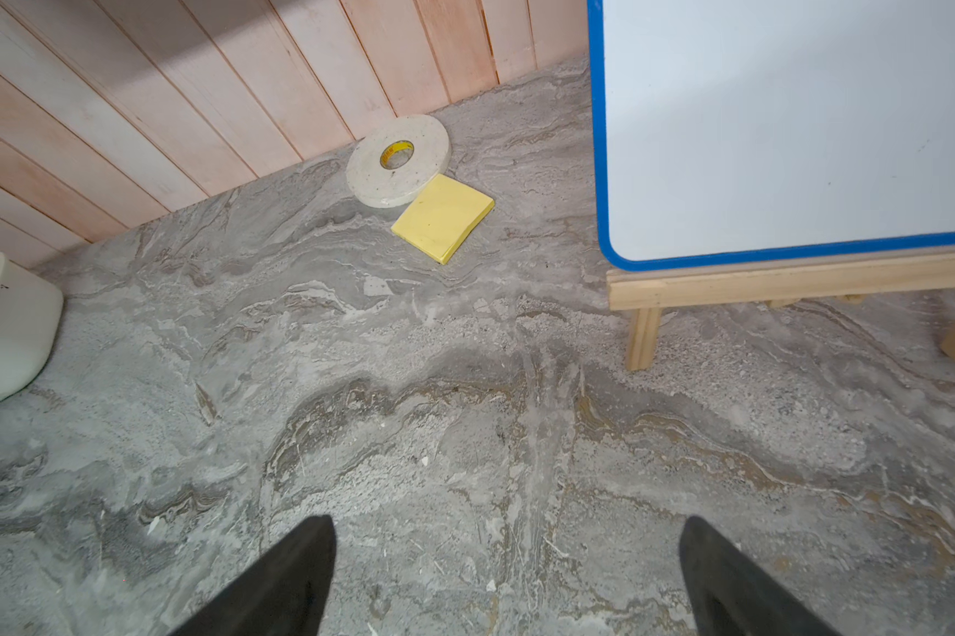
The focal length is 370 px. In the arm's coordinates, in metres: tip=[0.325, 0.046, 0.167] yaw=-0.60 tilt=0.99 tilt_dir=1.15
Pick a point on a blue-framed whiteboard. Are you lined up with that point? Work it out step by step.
Blue-framed whiteboard: at (827, 113)
Going straight down, the gripper lands at: (574, 538)
Offset right in the picture: about 0.126 m
Offset up in the picture: about 0.140 m
Picture right, in the arm's axes = (cos(yaw), sin(yaw)) = (cos(-0.60), sin(-0.60)) = (0.825, -0.565)
Picture up, in the arm's axes = (-sin(yaw), cos(yaw)) = (0.565, 0.825)
Move = offset right * picture right + offset up * picture up = 0.126 * (0.825, -0.565) + 0.140 * (0.565, 0.825) = (0.183, 0.044) m
Goal = tip + move = (0.325, 0.046) + (0.183, 0.044) = (0.508, 0.090) m
Length of the move = sqrt(0.183^2 + 0.044^2) = 0.188 m
Lined up (within 0.02 m)? 0.188 >= 0.02, so no
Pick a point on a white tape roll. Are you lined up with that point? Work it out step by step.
White tape roll: at (398, 161)
Going straight down, the gripper lands at: (574, 538)
Offset right in the picture: about -0.176 m
Offset up in the picture: about 0.362 m
Picture right, in the arm's axes = (cos(yaw), sin(yaw)) = (cos(-0.60), sin(-0.60)) = (0.825, -0.565)
Picture up, in the arm's axes = (-sin(yaw), cos(yaw)) = (0.565, 0.825)
Move = offset right * picture right + offset up * picture up = -0.176 * (0.825, -0.565) + 0.362 * (0.565, 0.825) = (0.059, 0.398) m
Goal = tip + move = (0.325, 0.046) + (0.059, 0.398) = (0.384, 0.444) m
Length of the move = sqrt(0.059^2 + 0.398^2) = 0.402 m
Lined up (within 0.02 m)? 0.402 >= 0.02, so no
